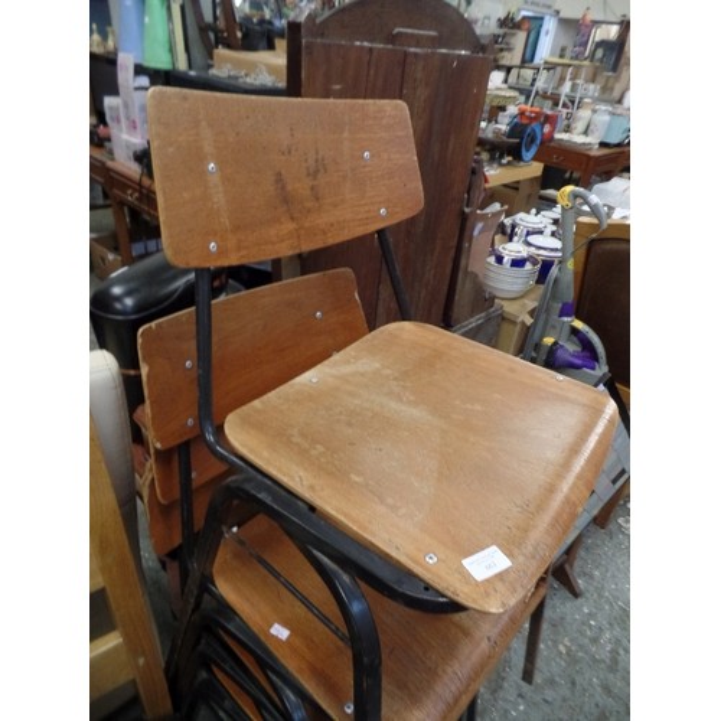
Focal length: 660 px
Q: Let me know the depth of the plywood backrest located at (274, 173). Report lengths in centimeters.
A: 93.1 centimetres.
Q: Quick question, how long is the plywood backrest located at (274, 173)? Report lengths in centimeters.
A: 36.7 centimetres.
